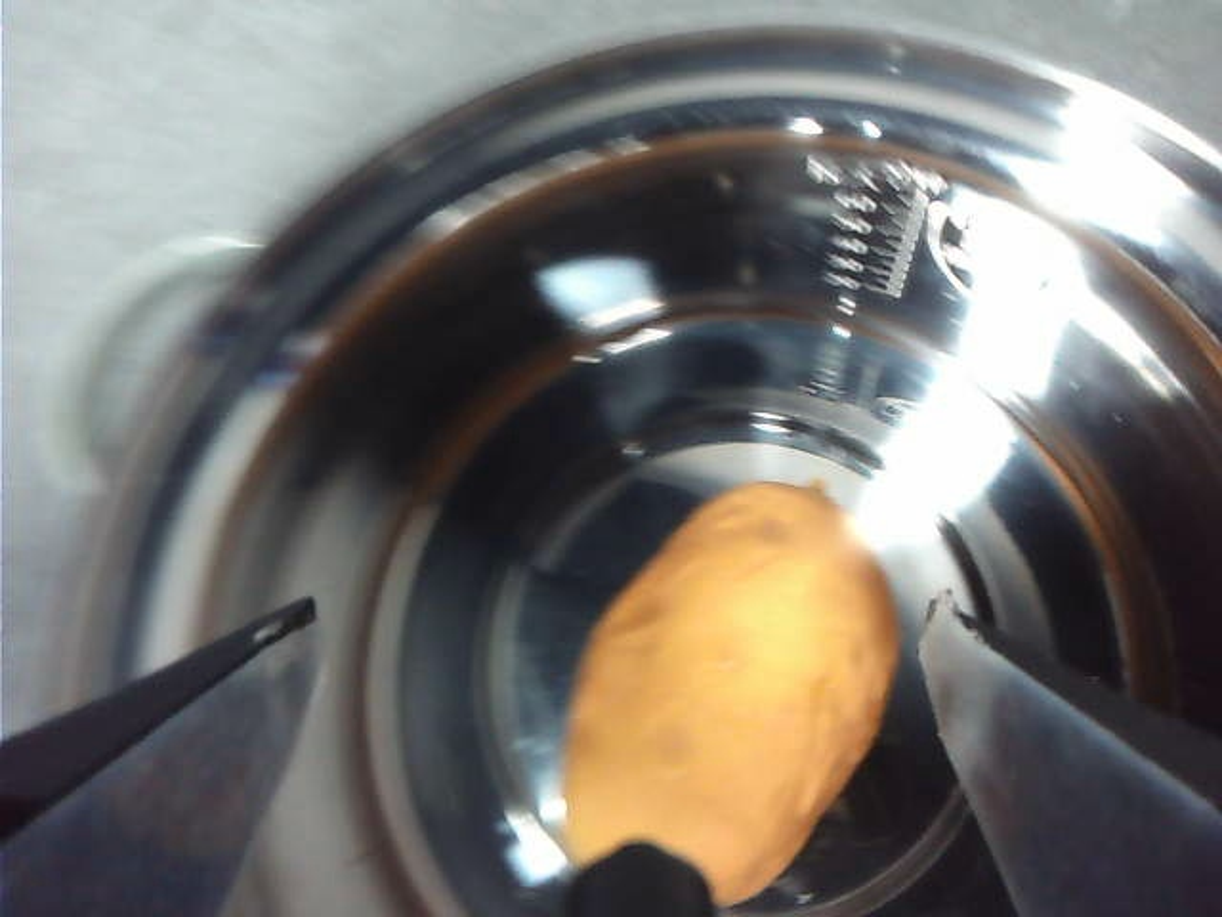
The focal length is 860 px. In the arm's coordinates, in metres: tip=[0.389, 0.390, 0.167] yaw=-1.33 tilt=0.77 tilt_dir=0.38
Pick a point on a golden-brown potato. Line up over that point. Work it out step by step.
Golden-brown potato: at (736, 677)
Where the gripper would land: (647, 658)
Offset right in the image: about 0.017 m
Offset up in the image: about -0.004 m
Image right, in the arm's axes = (cos(yaw), sin(yaw)) = (cos(-1.33), sin(-1.33)) = (0.238, -0.971)
Image up, in the arm's axes = (-sin(yaw), cos(yaw)) = (0.971, 0.238)
Move = offset right * image right + offset up * image up = 0.017 * (0.238, -0.971) + (-0.004) * (0.971, 0.238) = (0.000, -0.017) m
Goal = tip + move = (0.389, 0.390) + (0.000, -0.017) = (0.389, 0.373) m
Distance to move = sqrt(0.000^2 + (-0.017)^2) = 0.017 m
Lined up already (within 0.02 m)? 0.017 < 0.02, so yes
